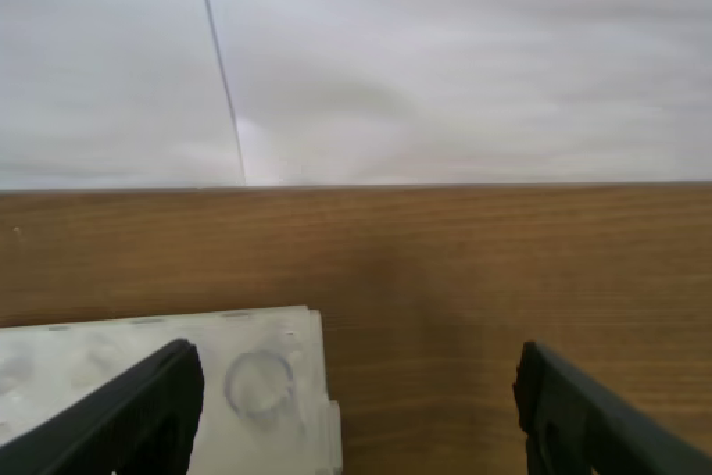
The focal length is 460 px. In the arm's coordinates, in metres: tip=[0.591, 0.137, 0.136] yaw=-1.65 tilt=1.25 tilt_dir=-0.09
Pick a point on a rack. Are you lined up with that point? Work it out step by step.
Rack: at (290, 406)
Going straight down, the gripper lands: below the image
Error right in the image: about -0.022 m
Error up in the image: about 0.013 m
Image right, in the arm's axes = (cos(yaw), sin(yaw)) = (cos(-1.65), sin(-1.65)) = (-0.079, -0.997)
Image up, in the arm's axes = (-sin(yaw), cos(yaw)) = (0.997, -0.079)
Move = error right * image right + error up * image up = -0.022 * (-0.079, -0.997) + 0.013 * (0.997, -0.079) = (0.015, 0.021) m
Target = tip + move = (0.591, 0.137) + (0.015, 0.021) = (0.606, 0.158) m
Length of the move = sqrt(0.015^2 + 0.021^2) = 0.026 m
Lined up (within 0.02 m)? 0.026 >= 0.02, so no
